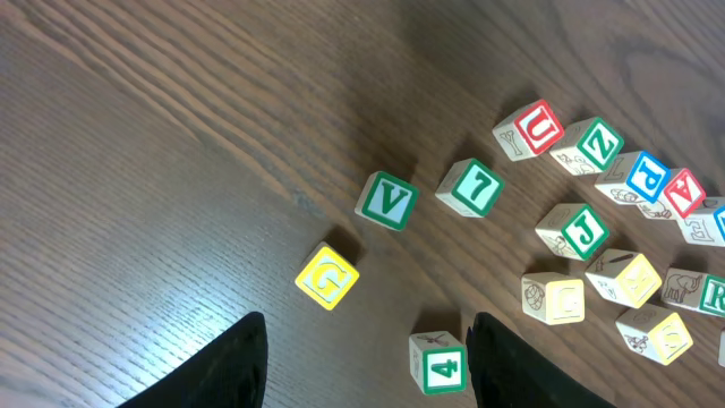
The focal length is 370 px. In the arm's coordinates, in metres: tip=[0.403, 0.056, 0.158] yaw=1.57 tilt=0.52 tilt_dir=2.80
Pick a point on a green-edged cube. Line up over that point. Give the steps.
Green-edged cube: at (386, 203)
Spot straight below the gripper: (321, 265)
Offset right in the image ≈ 0.041 m
Offset up in the image ≈ 0.039 m
Image right, in the arm's axes = (cos(yaw), sin(yaw)) = (cos(1.57), sin(1.57)) = (0.001, 1.000)
Image up, in the arm's axes = (-sin(yaw), cos(yaw)) = (-1.000, 0.001)
Move = offset right × image right + offset up × image up = 0.041 × (0.001, 1.000) + 0.039 × (-1.000, 0.001) = (-0.039, 0.041) m
Goal = tip + move = (0.403, 0.056) + (-0.039, 0.041) = (0.364, 0.097) m
Length of the move = √((-0.039)² + 0.041²) = 0.057 m
Lined up before the move (within 0.02 m)? 0.057 ≥ 0.02, so no
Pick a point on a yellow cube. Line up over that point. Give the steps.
Yellow cube: at (329, 277)
Spot straight below the gripper: (321, 265)
Offset right in the image ≈ 0.005 m
Offset up in the image ≈ -0.007 m
Image right, in the arm's axes = (cos(yaw), sin(yaw)) = (cos(1.57), sin(1.57)) = (0.001, 1.000)
Image up, in the arm's axes = (-sin(yaw), cos(yaw)) = (-1.000, 0.001)
Move = offset right × image right + offset up × image up = 0.005 × (0.001, 1.000) + (-0.007) × (-1.000, 0.001) = (0.007, 0.005) m
Goal = tip + move = (0.403, 0.056) + (0.007, 0.005) = (0.410, 0.061) m
Length of the move = √(0.007² + 0.005²) = 0.009 m
Lined up before the move (within 0.02 m)? 0.009 < 0.02, so yes
